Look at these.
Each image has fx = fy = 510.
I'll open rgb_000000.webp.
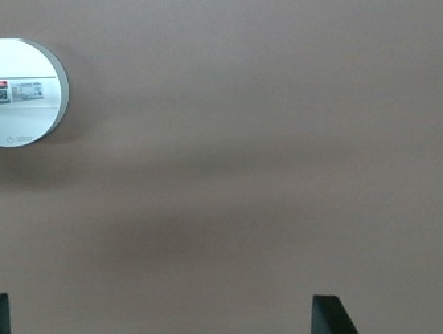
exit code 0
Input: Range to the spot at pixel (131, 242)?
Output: 61.6cm
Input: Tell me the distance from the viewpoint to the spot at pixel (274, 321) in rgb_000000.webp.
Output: 65.1cm
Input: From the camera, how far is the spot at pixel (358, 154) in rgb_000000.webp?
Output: 60.7cm
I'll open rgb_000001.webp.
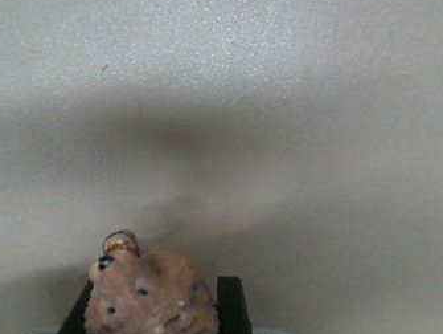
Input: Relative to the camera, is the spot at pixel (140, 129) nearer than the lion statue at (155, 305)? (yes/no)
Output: no
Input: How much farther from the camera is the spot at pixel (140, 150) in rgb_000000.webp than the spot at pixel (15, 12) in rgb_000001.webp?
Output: 42.6cm
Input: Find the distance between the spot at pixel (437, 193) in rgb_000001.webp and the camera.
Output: 18.7cm
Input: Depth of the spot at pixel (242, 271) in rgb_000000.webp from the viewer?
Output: 63.3cm
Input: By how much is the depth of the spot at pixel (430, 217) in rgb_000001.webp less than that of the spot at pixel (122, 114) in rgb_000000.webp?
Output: 39.1cm
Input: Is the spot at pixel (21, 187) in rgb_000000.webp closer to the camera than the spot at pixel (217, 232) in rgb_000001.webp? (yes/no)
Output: no
